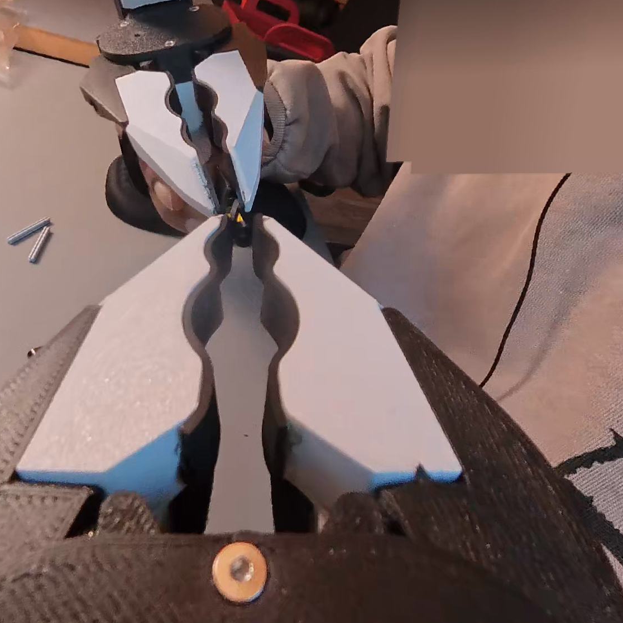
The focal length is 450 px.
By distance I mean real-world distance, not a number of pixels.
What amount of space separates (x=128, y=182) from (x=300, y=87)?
163mm

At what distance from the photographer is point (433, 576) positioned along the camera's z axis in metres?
0.06

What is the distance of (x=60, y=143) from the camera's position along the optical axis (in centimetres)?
39.9

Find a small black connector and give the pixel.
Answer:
(240,238)

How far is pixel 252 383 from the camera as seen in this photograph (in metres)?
0.27

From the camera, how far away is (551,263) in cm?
21.2

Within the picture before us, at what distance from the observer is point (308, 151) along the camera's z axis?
364 mm

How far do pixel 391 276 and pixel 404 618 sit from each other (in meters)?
0.25

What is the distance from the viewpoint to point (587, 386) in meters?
0.19

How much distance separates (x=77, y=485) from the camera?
2.43 inches

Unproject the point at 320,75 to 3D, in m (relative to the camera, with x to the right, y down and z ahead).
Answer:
(0.006, -0.194, 0.352)

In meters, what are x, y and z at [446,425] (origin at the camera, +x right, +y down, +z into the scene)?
(0.020, 0.017, 0.077)

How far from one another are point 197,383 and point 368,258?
246mm

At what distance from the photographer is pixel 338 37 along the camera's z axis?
4.454 feet
